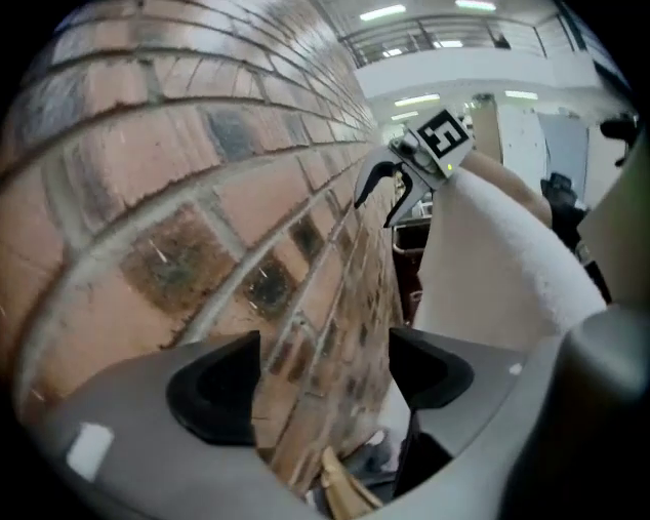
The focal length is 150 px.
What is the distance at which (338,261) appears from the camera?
0.231 metres

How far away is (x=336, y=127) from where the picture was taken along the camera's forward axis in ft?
0.982

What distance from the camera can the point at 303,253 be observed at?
161mm

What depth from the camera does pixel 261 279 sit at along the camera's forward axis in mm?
113

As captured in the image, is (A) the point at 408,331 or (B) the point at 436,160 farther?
(B) the point at 436,160

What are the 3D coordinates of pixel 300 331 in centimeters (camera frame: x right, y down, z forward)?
(-2.4, 7.0, 14.3)

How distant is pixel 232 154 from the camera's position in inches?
3.65

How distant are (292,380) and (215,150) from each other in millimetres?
198

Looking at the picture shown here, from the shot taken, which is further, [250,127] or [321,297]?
[321,297]

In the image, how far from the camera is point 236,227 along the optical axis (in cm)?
9.7

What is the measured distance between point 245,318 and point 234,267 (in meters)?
0.036

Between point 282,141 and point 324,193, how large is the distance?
91mm

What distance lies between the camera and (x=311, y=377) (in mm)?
144

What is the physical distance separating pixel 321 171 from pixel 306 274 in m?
0.155

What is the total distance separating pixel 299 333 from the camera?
14.1 cm

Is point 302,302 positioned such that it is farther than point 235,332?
Yes

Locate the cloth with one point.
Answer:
(498, 274)

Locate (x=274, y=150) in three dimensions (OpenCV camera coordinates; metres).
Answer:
(-0.051, -0.109, 0.131)
